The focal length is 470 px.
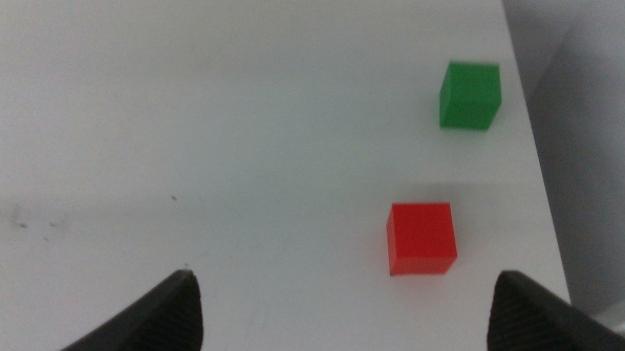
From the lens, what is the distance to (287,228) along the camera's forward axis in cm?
44.7

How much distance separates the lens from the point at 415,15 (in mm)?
588

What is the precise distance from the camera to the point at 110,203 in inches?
18.34

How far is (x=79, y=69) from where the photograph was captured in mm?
557

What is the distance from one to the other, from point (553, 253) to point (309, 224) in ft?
0.73

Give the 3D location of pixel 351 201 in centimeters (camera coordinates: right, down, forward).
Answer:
(3.8, 2.6, 46.1)

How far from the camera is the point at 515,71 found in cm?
53.9

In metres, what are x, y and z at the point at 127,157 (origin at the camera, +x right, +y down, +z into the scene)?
(-0.192, -0.018, 0.493)

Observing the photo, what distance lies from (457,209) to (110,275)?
32.9cm

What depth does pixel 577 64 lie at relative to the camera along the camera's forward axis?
702 millimetres

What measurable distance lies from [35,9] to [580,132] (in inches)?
29.64

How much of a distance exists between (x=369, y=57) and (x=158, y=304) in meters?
0.50

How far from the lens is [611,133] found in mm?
605

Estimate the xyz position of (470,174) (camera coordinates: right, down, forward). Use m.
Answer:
(0.158, -0.001, 0.474)

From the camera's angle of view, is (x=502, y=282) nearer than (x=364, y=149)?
Yes

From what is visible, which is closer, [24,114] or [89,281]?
[89,281]

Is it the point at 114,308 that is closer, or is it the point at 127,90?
the point at 114,308

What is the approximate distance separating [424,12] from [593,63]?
0.26 m

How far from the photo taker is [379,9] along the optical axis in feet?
1.95

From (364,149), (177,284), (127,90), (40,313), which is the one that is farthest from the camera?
(127,90)

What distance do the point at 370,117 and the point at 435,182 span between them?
10.1 centimetres

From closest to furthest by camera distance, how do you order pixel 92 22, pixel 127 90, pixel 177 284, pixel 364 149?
pixel 177 284 → pixel 364 149 → pixel 127 90 → pixel 92 22

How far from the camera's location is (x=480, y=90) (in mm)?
460
